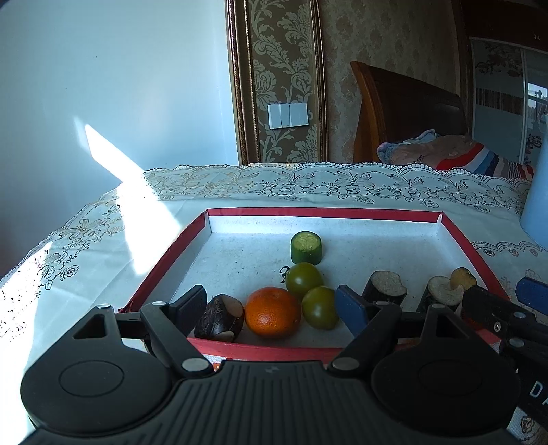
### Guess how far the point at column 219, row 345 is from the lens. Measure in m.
0.15 m

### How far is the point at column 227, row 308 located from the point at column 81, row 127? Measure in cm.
77 cm

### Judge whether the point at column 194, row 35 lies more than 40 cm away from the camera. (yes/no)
Yes

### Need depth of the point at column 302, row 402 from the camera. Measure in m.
0.05 m

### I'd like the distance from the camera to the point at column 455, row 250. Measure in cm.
24 cm

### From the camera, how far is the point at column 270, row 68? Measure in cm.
76 cm

